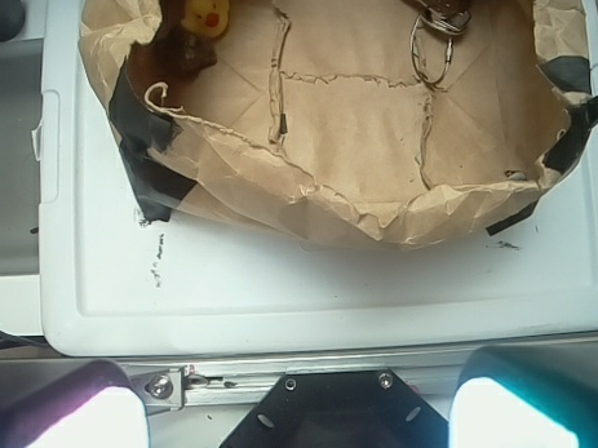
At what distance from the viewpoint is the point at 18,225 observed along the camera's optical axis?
29.0 cm

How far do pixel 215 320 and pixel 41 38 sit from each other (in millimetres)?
250

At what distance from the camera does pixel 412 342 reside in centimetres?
28.1

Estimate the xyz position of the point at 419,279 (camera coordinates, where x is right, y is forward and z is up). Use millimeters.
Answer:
(80, 286, -37)

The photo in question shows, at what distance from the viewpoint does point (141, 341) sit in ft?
0.912

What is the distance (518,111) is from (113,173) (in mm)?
285

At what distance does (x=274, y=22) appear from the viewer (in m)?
0.307

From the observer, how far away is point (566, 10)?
197 mm

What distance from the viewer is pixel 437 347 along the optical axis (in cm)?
28.1

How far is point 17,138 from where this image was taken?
29.7cm

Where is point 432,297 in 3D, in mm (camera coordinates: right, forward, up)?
(89, 284, -49)

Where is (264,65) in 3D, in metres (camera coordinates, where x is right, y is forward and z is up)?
(-0.025, 0.303, 0.113)

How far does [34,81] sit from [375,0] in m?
0.259

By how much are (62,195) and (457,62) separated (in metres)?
0.294

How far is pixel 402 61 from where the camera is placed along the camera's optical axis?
306 mm

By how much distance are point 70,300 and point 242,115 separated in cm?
17.3

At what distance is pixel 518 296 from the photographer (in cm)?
28.5

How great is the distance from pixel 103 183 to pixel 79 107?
0.060m
